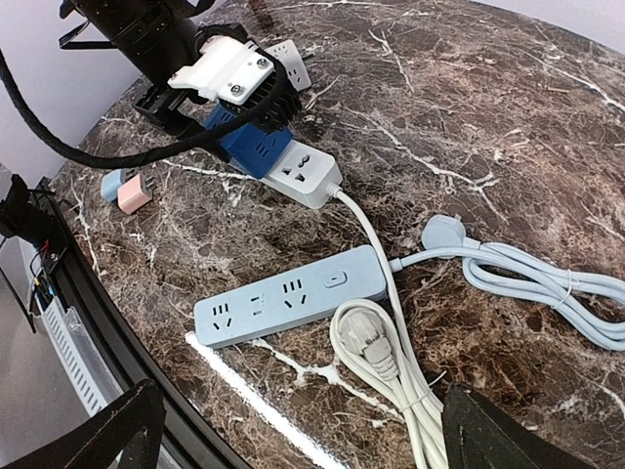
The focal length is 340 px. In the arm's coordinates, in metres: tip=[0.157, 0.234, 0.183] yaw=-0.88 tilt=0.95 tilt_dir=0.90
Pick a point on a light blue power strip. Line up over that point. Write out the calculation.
Light blue power strip: pixel (293, 293)
Spot straight below the gripper: (368, 396)
Offset right in the image ≈ -0.054 m
Offset up in the image ≈ 0.086 m
Image right, in the arm's axes = (cos(yaw), sin(yaw)) = (cos(-0.88), sin(-0.88)) = (0.637, -0.771)
Image up, in the arm's axes = (-sin(yaw), cos(yaw)) = (0.771, 0.637)
Move = offset right × image right + offset up × image up = -0.054 × (0.637, -0.771) + 0.086 × (0.771, 0.637) = (0.032, 0.096) m
Goal = tip + move = (0.157, 0.234) + (0.032, 0.096) = (0.189, 0.330) m
Length of the move = √(0.032² + 0.096²) = 0.101 m
Lined up before moving (within 0.02 m)? 0.101 ≥ 0.02, so no
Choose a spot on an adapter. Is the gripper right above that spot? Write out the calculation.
Adapter: pixel (249, 147)
Spot straight below the gripper: (368, 396)
Offset right in the image ≈ -0.081 m
Offset up in the image ≈ 0.210 m
Image right, in the arm's axes = (cos(yaw), sin(yaw)) = (cos(-0.88), sin(-0.88)) = (0.637, -0.771)
Image up, in the arm's axes = (-sin(yaw), cos(yaw)) = (0.771, 0.637)
Move = offset right × image right + offset up × image up = -0.081 × (0.637, -0.771) + 0.210 × (0.771, 0.637) = (0.110, 0.196) m
Goal = tip + move = (0.157, 0.234) + (0.110, 0.196) = (0.267, 0.430) m
Length of the move = √(0.110² + 0.196²) = 0.225 m
Lined up (within 0.02 m)? 0.225 ≥ 0.02, so no
